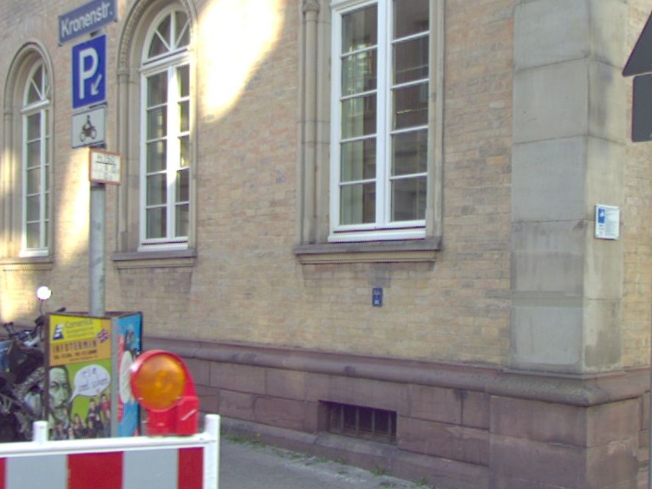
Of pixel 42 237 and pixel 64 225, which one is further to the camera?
pixel 42 237

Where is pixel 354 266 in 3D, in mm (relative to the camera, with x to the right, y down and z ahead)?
(227, 182, 7225)

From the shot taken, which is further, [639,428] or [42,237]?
[42,237]

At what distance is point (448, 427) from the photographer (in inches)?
253

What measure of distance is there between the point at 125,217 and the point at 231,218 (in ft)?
6.35

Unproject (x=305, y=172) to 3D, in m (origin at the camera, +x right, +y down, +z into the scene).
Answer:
(-0.19, -0.60, 7.66)

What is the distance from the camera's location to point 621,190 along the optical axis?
6039 mm

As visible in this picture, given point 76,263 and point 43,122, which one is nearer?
point 76,263

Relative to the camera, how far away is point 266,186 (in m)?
8.01

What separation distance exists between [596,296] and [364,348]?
1998 millimetres

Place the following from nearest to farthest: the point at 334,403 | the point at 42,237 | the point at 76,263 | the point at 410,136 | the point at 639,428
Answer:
the point at 639,428, the point at 334,403, the point at 410,136, the point at 76,263, the point at 42,237

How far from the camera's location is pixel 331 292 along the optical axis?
740 cm

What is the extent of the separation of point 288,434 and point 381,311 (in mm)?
1402

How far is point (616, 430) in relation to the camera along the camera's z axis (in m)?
5.80

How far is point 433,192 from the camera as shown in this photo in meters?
6.68

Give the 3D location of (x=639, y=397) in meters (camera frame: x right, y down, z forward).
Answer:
(2.10, 1.00, 6.03)

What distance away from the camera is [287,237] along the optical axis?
25.6ft

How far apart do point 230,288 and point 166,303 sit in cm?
106

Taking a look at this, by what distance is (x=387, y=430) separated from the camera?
7.12 metres

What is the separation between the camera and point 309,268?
24.8ft

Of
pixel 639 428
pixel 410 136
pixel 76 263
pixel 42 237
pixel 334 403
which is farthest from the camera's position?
pixel 42 237

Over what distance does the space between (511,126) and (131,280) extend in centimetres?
491

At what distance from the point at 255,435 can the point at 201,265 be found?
1.84m
